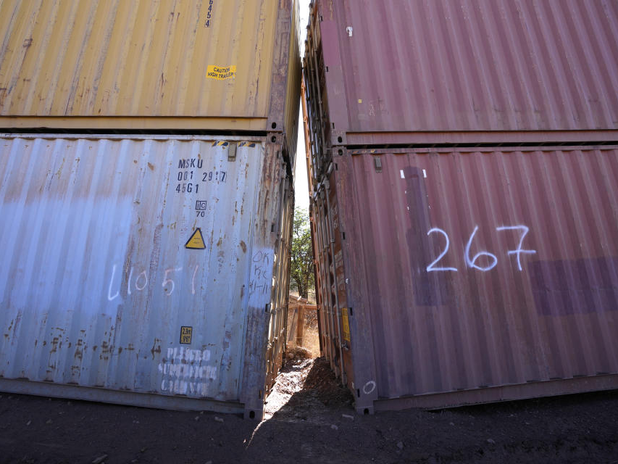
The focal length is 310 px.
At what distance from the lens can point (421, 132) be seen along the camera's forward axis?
400 centimetres

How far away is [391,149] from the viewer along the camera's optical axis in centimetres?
390

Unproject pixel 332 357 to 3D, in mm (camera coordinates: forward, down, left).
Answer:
(4885, 1973, -350)

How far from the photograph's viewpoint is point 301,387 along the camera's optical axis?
184 inches

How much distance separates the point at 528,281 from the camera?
12.1 ft

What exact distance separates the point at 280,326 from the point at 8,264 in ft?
11.1

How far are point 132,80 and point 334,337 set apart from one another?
446cm

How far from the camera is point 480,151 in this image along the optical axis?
4031mm

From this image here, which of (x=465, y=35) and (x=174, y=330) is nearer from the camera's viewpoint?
(x=174, y=330)

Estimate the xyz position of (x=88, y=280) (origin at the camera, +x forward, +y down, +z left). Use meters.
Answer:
(3.32, 0.54, 2.45)

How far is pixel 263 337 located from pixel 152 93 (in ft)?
10.9

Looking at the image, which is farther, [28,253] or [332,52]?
[332,52]

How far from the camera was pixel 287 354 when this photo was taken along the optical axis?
6.23 metres

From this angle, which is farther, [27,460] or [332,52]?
[332,52]

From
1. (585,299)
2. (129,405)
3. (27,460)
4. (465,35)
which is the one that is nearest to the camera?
(27,460)

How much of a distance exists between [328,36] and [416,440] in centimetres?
478

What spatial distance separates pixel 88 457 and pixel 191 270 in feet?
5.74

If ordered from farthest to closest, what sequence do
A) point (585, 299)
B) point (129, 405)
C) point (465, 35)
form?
point (465, 35) → point (585, 299) → point (129, 405)

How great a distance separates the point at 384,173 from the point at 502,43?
9.12 feet

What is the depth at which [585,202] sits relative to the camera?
13.2 feet

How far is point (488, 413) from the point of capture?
351cm

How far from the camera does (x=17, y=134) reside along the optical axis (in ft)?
12.4

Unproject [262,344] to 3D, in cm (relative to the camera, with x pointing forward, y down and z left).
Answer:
(313, 114, 48)
